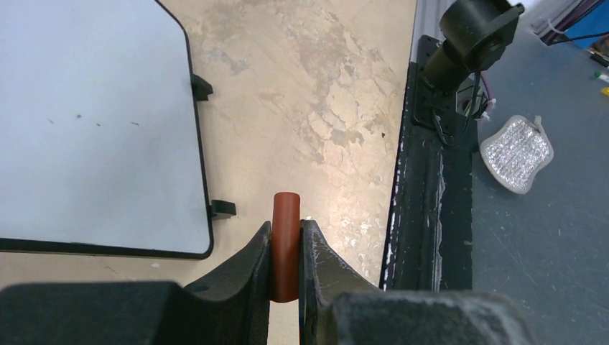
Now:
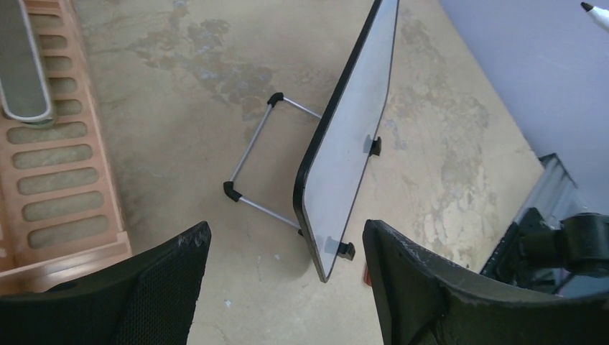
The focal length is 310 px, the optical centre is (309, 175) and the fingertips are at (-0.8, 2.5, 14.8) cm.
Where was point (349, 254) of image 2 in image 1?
[225, 212]
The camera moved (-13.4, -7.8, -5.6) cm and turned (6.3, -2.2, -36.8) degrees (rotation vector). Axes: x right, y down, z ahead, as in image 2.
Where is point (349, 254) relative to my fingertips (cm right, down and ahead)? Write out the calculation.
Match in image 1: (225, 212)
Lens distortion: small
Corrected for the turn = (225, 212) rotated by (-6.3, 2.2, 36.8) degrees = (220, 190)
Disparity in x = 220 - 349 = -129 px
Pixels from centre = 220 - 309 = -89 px
Depth = (focal length * move right - pixels from centre * move ahead) / disparity = (310 * (-13.4) - (-89) * (-5.6)) / (-129) = (-4154 - 498.4) / (-129) = -4652.4 / (-129) = 36.1 cm
Right of the camera = (x - centre x) * depth / focal length = (349 - 309) * 36.1 / 310 = 4.7 cm
Down from the camera = (y - centre y) * depth / focal length = (254 - 175) * 36.1 / 310 = 9.2 cm
Offset = (right, down, depth) - fingertips = (4.7, 9.2, 36.1) - (-0.8, 2.5, 14.8) = (5.5, 6.7, 21.3) cm
Would closing now pinch that exact spot? no
